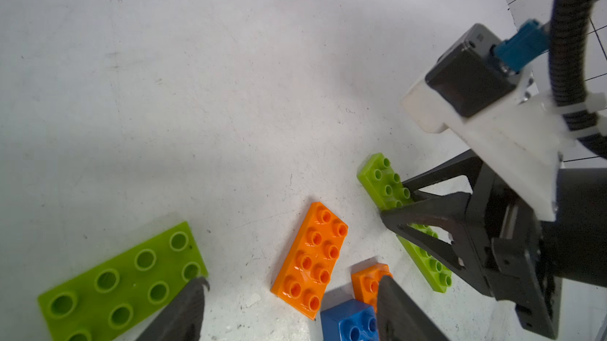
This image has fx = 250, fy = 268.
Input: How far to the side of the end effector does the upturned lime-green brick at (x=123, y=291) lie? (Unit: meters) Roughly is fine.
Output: It comes to 0.07 meters to the left.
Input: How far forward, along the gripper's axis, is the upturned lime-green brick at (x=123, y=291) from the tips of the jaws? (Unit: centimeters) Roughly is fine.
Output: I'd say 1 centimeter.
